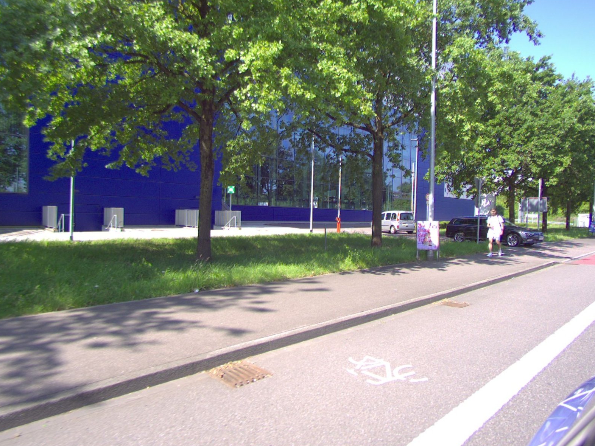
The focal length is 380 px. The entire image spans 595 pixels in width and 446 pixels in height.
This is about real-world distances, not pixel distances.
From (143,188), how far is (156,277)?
18406 millimetres

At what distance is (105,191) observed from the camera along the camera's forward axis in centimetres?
2183

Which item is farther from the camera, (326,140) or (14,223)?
(14,223)

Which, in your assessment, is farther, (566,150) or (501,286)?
(566,150)

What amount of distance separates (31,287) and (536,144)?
34.7 meters

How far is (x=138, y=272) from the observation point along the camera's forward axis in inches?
281

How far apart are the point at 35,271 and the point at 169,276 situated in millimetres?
2531

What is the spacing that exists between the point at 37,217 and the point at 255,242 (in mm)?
12412

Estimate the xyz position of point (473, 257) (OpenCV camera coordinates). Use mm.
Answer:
(6087, 1142, 13604)

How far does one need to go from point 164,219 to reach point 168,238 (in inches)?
346

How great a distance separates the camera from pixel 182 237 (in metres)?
16.5

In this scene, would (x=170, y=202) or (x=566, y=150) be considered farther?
(x=566, y=150)

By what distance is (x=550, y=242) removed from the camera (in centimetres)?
2230

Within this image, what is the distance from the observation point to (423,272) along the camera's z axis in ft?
31.9

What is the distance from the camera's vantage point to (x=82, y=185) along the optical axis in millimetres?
20940

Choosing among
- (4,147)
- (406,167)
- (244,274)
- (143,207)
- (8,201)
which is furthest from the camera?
(4,147)

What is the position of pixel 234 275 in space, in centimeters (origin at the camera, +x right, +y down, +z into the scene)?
(-127, 101, 746)

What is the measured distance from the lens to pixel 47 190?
19.7 meters

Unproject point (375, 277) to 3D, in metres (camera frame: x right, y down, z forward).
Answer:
(1.75, 1.18, 8.71)

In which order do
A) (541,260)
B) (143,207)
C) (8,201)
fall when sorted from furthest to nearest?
(143,207), (8,201), (541,260)

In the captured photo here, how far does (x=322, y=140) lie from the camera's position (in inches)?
637

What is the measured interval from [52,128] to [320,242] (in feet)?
41.1

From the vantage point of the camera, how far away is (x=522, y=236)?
19412mm
